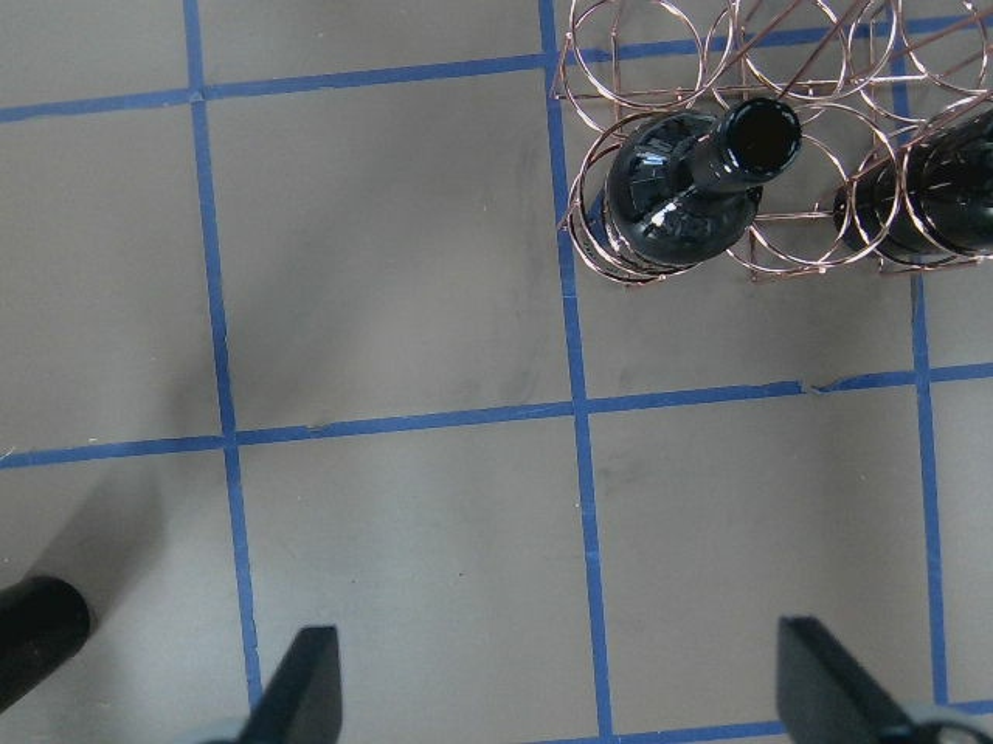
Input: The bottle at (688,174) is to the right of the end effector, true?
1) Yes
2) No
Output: 1
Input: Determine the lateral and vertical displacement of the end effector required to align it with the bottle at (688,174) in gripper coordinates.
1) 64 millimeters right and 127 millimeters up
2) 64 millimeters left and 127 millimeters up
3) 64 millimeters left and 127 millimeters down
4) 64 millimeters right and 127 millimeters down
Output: 1
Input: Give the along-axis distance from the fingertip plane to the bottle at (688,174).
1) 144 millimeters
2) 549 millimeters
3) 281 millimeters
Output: 1
